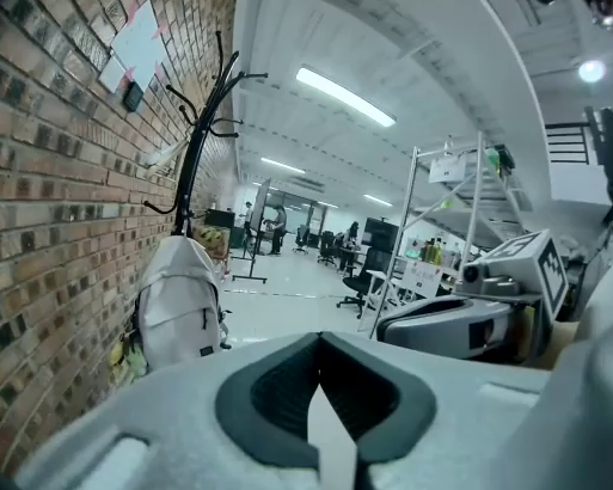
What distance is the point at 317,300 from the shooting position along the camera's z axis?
8.833 feet

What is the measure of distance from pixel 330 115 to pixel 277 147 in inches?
80.08

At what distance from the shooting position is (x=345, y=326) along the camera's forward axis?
2080 millimetres

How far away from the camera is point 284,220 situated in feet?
14.873

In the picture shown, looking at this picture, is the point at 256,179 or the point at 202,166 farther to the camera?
the point at 256,179

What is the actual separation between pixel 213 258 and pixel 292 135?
9.937 feet

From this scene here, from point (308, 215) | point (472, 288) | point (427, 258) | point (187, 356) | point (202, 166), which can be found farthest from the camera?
point (308, 215)

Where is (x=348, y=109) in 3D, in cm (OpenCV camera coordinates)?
(59.4, -204.4, 229.6)

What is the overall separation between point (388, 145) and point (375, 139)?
0.938 feet

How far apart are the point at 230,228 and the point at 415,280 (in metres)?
2.371

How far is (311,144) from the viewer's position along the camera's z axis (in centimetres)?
376.7

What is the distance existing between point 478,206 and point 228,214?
2764 millimetres

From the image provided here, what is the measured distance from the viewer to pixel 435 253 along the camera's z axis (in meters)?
1.156

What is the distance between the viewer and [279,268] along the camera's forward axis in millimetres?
3804

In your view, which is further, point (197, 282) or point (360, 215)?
point (360, 215)

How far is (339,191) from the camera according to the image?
15.468ft

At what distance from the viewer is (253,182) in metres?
4.625

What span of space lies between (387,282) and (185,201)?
150.9 cm

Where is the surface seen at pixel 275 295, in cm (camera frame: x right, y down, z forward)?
(-45.6, 73.7, 255.5)

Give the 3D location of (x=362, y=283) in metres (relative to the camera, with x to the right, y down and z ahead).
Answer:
(0.814, 0.568, 2.506)

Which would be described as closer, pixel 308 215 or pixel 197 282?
pixel 197 282

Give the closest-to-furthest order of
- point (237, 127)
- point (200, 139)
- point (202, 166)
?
point (200, 139) < point (202, 166) < point (237, 127)

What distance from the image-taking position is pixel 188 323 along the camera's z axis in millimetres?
511
